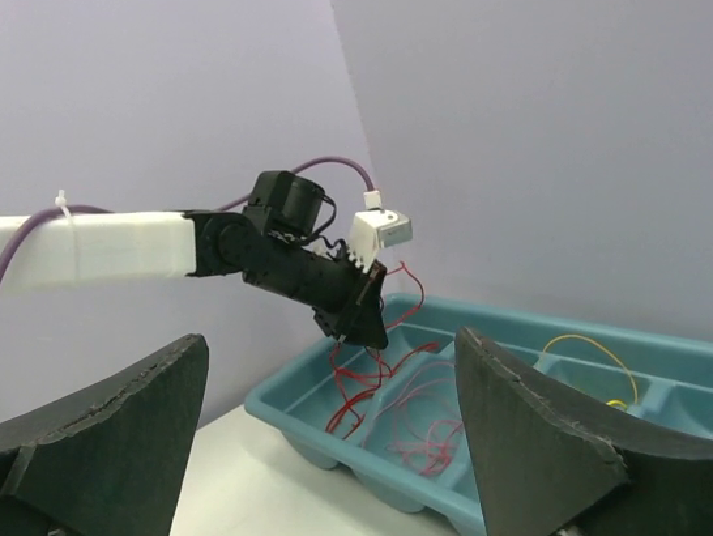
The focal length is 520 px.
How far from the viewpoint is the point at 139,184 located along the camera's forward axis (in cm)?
64.5

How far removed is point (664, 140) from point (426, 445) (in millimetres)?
390

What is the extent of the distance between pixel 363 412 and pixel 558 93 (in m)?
0.437

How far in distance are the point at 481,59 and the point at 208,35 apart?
347 mm

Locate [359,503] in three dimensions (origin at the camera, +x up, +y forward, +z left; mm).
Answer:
(-248, 537, -3)

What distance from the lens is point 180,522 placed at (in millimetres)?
570

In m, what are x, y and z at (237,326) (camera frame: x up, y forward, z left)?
(-0.086, 0.759, 0.177)

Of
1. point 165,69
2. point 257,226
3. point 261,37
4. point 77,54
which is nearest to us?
point 257,226

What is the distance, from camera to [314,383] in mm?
665

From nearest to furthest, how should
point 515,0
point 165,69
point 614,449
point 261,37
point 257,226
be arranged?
point 614,449
point 257,226
point 515,0
point 165,69
point 261,37

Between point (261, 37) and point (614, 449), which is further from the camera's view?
point (261, 37)

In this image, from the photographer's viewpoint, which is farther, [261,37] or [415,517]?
[261,37]

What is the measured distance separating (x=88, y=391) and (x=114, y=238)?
13.05 inches

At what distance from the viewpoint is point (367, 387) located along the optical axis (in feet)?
2.318

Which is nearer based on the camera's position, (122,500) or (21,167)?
(122,500)

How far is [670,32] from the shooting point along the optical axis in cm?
44.2

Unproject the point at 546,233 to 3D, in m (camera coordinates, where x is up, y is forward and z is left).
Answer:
(0.042, 0.634, -0.232)

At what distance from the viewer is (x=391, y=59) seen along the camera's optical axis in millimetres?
720

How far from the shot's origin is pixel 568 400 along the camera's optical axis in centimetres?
9.2

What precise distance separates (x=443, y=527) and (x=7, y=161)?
59.9 cm

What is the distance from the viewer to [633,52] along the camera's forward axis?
0.471 meters

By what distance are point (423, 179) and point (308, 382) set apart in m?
0.339

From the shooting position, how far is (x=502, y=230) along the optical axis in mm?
688
